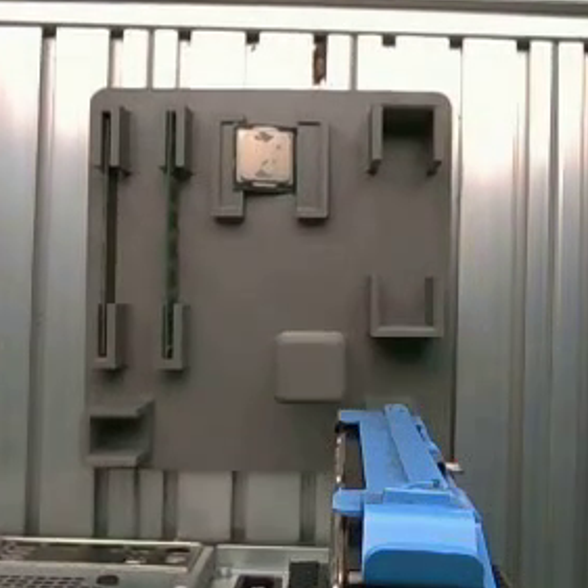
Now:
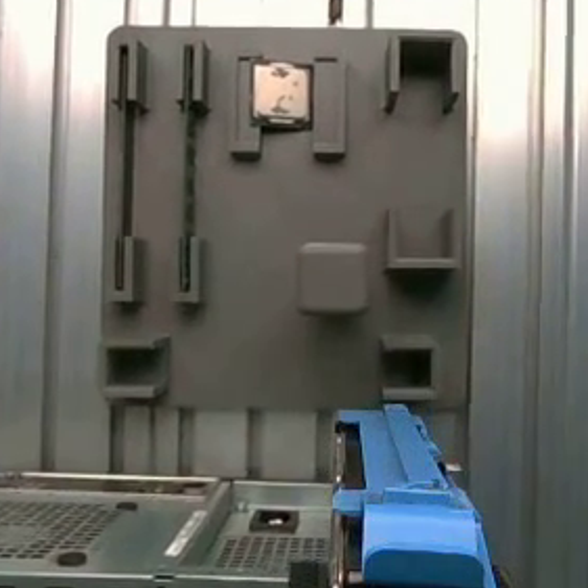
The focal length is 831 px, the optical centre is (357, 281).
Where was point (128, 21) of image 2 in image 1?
[112, 83]
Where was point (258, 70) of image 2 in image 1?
[241, 134]
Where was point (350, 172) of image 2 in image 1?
[333, 236]
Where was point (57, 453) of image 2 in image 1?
[41, 515]
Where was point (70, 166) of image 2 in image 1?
[53, 228]
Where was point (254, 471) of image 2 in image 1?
[238, 534]
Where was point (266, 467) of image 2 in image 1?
[250, 529]
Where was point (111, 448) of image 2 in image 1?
[96, 511]
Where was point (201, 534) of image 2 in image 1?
out of view
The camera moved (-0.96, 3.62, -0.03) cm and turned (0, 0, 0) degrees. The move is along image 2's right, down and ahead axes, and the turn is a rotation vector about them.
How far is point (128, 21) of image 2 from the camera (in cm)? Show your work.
Match in image 1: (112, 83)
Lens distortion: small
Corrected for the turn = (112, 83) rotated by (0, 0, 0) degrees = (112, 83)
Parallax in y = 83 - 21 = 62 px
Pixels from centre = 83 - 281 = -198 px
Depth = (focal length × move down - pixels from centre × move ahead) / parallax = (831 × 3.62 - (-198) × (-0.03)) / 62 = (3008.22 - 5.94) / 62 = 3002.28 / 62 = 48.4 cm
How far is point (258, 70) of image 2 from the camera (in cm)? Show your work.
Match in image 1: (241, 134)
Lens distortion: small
Corrected for the turn = (241, 134) rotated by (0, 0, 0) degrees = (241, 134)
Parallax in y = 134 - 70 = 64 px
Pixels from centre = 134 - 281 = -147 px
Depth = (focal length × move down - pixels from centre × move ahead) / parallax = (831 × 3.62 - (-147) × (-0.03)) / 64 = (3008.22 - 4.41) / 64 = 3003.81 / 64 = 46.9 cm
